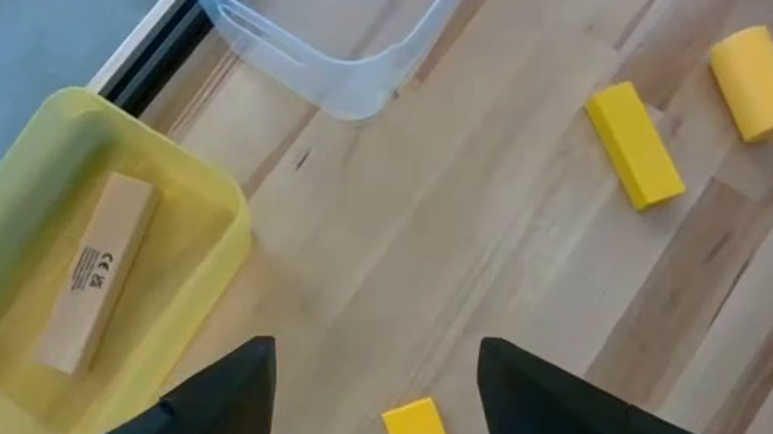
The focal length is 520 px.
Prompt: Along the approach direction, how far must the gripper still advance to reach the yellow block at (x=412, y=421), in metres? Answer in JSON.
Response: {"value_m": 0.14}

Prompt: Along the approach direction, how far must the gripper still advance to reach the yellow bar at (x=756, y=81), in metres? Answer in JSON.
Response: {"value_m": 0.22}

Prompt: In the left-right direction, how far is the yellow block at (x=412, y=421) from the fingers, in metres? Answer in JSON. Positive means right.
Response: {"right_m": 0.03}

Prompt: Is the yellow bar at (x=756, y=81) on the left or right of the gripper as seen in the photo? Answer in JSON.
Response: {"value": "right"}

